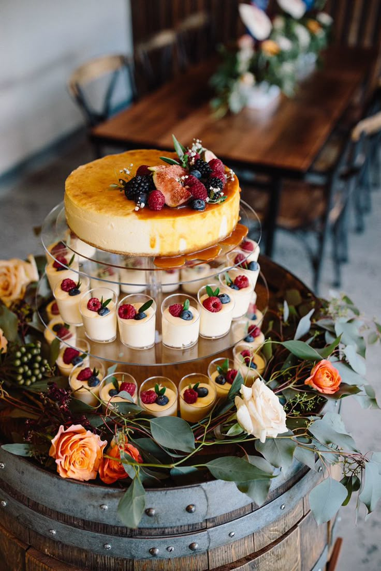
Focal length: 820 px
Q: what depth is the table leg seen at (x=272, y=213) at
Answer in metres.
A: 3.658m
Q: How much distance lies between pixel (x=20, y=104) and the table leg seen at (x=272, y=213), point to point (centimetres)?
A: 227.8cm
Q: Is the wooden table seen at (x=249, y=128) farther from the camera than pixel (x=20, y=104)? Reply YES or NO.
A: NO
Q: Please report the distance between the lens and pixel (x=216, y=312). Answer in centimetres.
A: 226.0cm
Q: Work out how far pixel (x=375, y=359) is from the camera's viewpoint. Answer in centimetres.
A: 373.3cm
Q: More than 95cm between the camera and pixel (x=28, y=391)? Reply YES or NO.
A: YES
